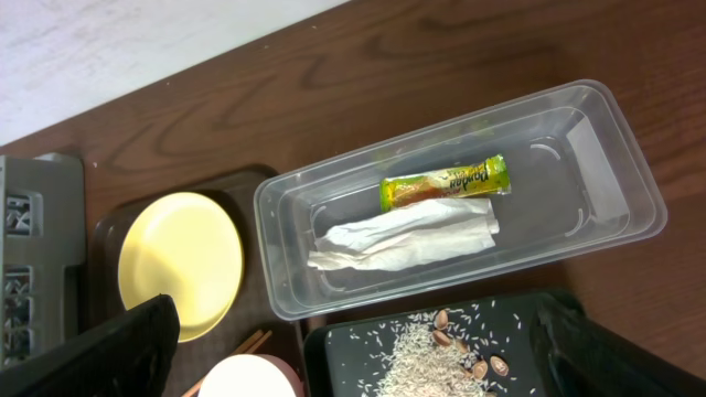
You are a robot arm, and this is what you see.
* **left/right shift for the chopstick @ (258,338):** left: 10.9 centimetres
* **left/right shift for the yellow plate @ (182,251):** left: 22.4 centimetres
* **left/right shift for the white napkin @ (437,229):** right: 8.6 centimetres
* **left/right shift for the yellow-green wrapper @ (481,178):** right: 13.2 centimetres
* **remaining stroke from fingertips to the chopstick @ (258,338):** 24.2 centimetres
* **lens-to-yellow-green wrapper @ (481,178) distance:** 36.4 centimetres
